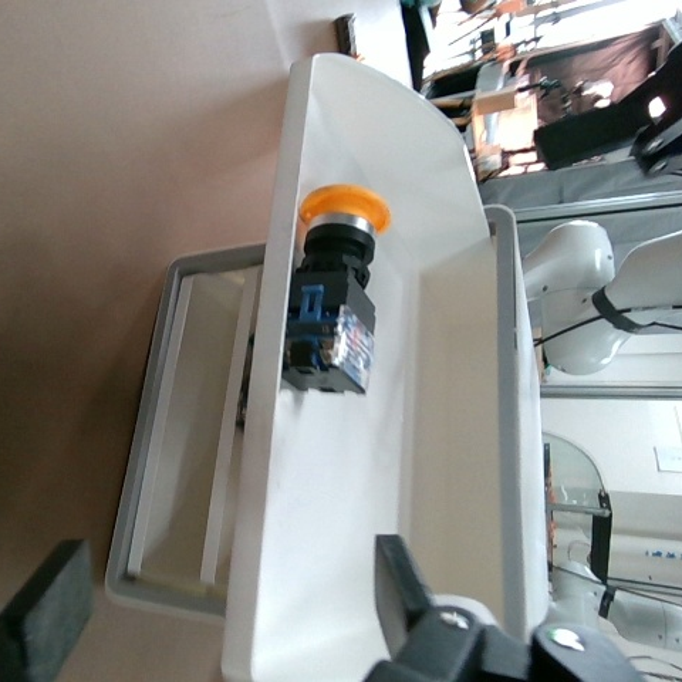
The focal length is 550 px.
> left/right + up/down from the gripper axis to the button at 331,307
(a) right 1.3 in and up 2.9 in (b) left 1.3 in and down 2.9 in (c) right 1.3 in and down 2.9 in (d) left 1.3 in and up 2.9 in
(a) right 1.3 in and up 2.9 in
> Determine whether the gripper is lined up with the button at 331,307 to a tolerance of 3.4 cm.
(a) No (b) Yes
(a) No
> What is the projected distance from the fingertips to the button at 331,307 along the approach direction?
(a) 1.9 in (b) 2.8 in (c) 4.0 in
(a) 1.9 in
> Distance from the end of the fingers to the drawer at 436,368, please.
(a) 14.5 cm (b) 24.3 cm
(b) 24.3 cm
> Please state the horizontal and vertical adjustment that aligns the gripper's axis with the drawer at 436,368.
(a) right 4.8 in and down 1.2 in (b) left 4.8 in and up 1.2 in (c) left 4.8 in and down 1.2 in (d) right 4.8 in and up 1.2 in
(d) right 4.8 in and up 1.2 in
